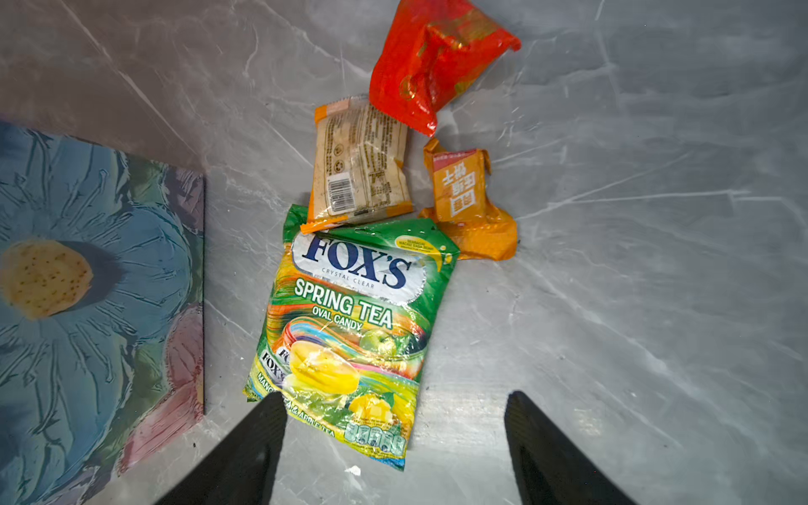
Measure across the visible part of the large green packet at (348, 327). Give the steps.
Physical span ≈ 14.2 cm
Edges: (322, 430), (375, 223)
Apparent span = √((375 − 322)² + (430 − 223)²) = 214 px
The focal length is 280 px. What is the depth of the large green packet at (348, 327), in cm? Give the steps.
Depth = focal length × physical span ÷ apparent span = 280 × 14.2 ÷ 214 = 18.6 cm
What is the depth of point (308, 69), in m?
0.231
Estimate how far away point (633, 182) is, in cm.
16.9
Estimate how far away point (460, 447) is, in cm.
19.9
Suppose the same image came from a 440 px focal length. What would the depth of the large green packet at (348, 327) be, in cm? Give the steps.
Depth = focal length × physical span ÷ apparent span = 440 × 14.2 ÷ 214 = 29.2 cm
